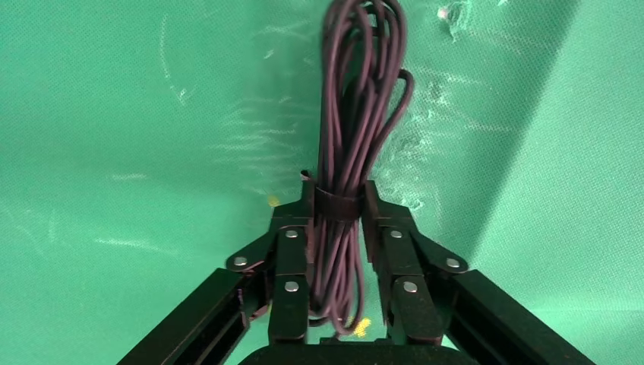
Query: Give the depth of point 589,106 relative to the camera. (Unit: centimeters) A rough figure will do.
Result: 16 centimeters.
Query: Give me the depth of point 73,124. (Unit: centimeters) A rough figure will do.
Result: 17 centimeters.
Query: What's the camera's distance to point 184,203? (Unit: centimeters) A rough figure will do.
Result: 18 centimeters.
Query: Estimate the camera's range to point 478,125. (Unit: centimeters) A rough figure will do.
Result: 17 centimeters.
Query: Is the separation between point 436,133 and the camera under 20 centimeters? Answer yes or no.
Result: Yes.
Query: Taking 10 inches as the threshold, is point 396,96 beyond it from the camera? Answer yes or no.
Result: No.
